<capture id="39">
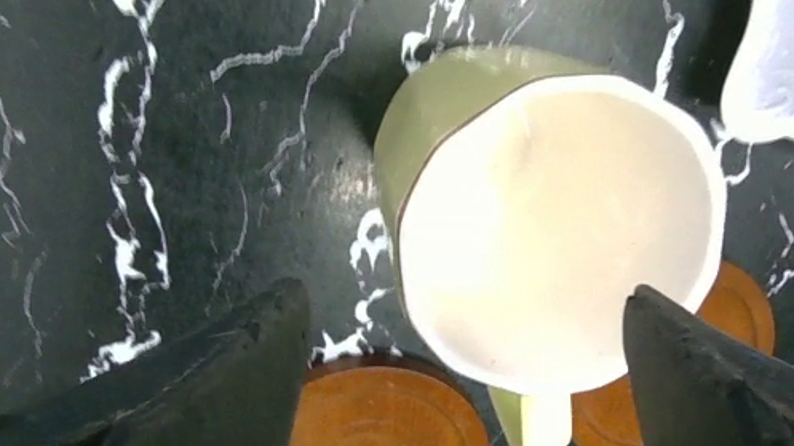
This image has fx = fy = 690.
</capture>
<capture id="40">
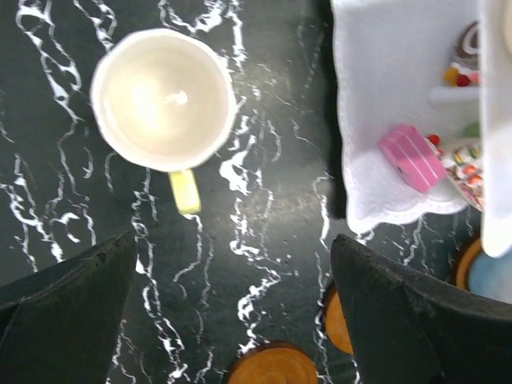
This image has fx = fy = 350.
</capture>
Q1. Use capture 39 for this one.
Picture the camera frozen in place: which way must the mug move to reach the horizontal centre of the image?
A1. Left

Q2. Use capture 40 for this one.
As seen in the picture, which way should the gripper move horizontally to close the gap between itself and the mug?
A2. Left

